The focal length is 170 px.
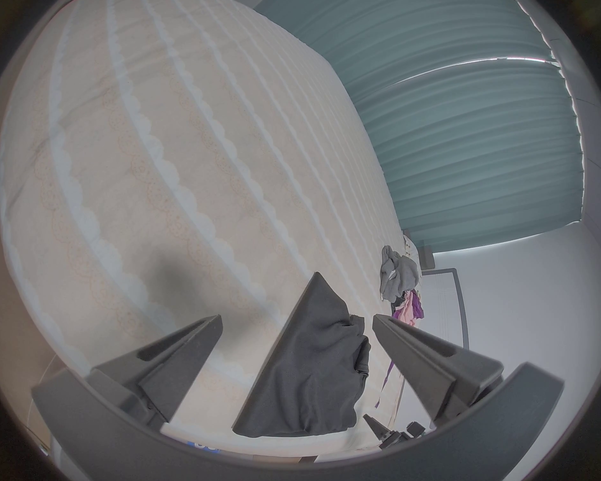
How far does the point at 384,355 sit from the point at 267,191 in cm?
67.6

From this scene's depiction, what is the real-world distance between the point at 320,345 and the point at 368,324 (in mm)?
254

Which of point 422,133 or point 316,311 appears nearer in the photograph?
point 316,311

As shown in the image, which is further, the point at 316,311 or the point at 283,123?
the point at 283,123

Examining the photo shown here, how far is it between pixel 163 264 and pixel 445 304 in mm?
1652

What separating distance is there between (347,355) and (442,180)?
1659 millimetres

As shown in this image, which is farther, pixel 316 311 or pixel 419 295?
pixel 419 295

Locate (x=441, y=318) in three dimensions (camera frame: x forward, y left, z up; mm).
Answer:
(962, -1079, -601)

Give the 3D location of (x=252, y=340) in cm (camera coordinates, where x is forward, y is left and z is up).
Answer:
(15.0, 4.9, -10.2)

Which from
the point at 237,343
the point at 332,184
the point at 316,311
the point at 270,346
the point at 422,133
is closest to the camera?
the point at 237,343

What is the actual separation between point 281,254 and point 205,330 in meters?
0.137

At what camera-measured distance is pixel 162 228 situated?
0.348 feet

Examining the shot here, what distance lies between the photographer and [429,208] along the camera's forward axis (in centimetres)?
135.9

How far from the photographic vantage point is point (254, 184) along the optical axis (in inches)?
7.35

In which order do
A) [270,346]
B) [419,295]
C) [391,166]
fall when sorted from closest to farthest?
[270,346] < [419,295] < [391,166]

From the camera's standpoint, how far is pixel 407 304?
62.7cm

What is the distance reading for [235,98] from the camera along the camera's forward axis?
0.176 meters

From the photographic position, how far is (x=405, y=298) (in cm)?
64.3

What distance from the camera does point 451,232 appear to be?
1353 mm

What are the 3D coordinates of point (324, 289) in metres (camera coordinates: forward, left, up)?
(0.240, -0.035, -0.073)

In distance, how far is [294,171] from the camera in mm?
252

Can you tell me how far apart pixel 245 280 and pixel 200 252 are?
0.051 metres

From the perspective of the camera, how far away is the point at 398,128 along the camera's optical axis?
1.106 metres
